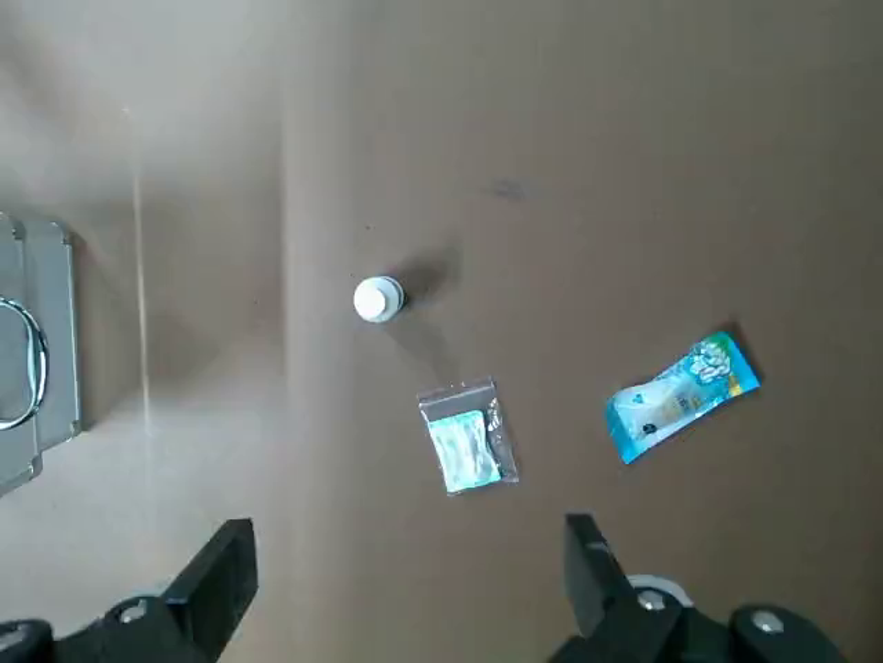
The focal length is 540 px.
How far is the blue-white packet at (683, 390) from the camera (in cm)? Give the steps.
True span ~ 16.6 cm
Edges: (612, 433), (742, 356)
Span in pixels = sqrt((742 - 612)**2 + (433 - 356)**2) = 151 px
Depth = focal length * true span / span in pixels = 540 * 16.6 / 151 = 59.4 cm
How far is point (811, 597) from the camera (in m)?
0.636
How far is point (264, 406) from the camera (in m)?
0.626
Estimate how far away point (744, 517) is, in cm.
62.6
